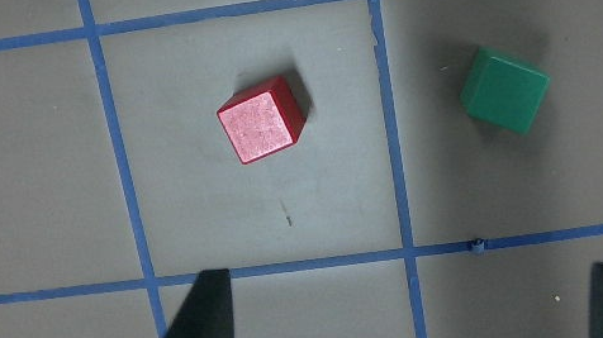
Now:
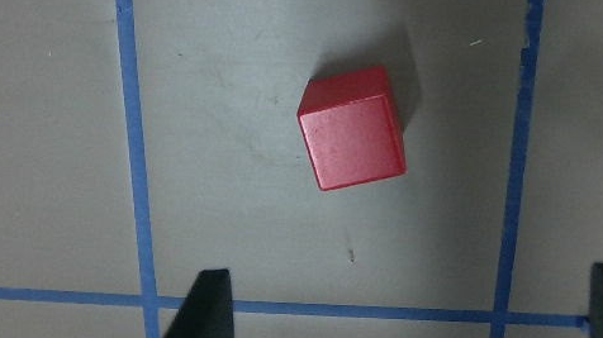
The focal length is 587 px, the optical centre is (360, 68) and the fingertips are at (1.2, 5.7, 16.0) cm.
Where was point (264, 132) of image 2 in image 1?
[208, 137]
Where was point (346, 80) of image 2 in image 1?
[254, 88]
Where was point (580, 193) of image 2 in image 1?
[441, 143]
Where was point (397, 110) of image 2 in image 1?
[296, 104]
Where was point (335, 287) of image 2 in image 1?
[283, 248]
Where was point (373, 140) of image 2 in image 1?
[270, 121]
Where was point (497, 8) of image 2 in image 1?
[350, 21]
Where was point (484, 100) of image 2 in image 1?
[356, 87]
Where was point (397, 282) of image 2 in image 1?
[327, 236]
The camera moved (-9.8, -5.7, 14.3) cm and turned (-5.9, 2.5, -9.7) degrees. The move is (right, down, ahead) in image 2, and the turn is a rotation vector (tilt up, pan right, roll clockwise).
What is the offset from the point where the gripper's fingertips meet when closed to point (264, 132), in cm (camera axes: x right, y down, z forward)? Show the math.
Same point in image 1: (208, 137)
Lens distortion: small
With the camera's turn undone = (208, 137) rotated by (5.9, -2.5, 9.7) degrees = (177, 48)
Shift in x = 177 − 264 = -87 px
Pixels from centre = 177 − 360 = -183 px
Depth = (focal length × move right − pixels from centre × move ahead) / shift = (587 × (-9.8) − (-183) × 14.3) / (-87) = (-5752.6 − (-2616.9)) / (-87) = -3135.7 / (-87) = 36.0 cm
Right of the camera = (x − centre x) × depth / focal length = (264 − 360) × 36.0 / 587 = -5.9 cm
Down from the camera = (y − centre y) × depth / focal length = (132 − 68) × 36.0 / 587 = 3.9 cm
From the fingertips = (right, down, depth) − fingertips = (-5.9, 3.9, 36.0) − (1.2, 5.7, 16.0) = (-7.1, -1.8, 20.0) cm
Between the fingers? no
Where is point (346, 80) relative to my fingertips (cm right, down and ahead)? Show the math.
Same point in image 1: (254, 88)
Lens distortion: small
With the camera's turn undone = (254, 88) rotated by (5.9, -2.5, 9.7) degrees = (230, 7)
Shift in x = 230 − 346 = -116 px
Pixels from centre = 230 − 360 = -130 px
Depth = (focal length × move right − pixels from centre × move ahead) / shift = (587 × (-9.8) − (-130) × 14.3) / (-116) = (-5752.6 − (-1859)) / (-116) = -3893.6 / (-116) = 33.6 cm
Right of the camera = (x − centre x) × depth / focal length = (346 − 360) × 33.6 / 587 = -0.8 cm
Down from the camera = (y − centre y) × depth / focal length = (80 − 68) × 33.6 / 587 = 0.7 cm
From the fingertips = (right, down, depth) − fingertips = (-0.8, 0.7, 33.6) − (1.2, 5.7, 16.0) = (-2.0, -5.0, 17.6) cm
Between the fingers? no
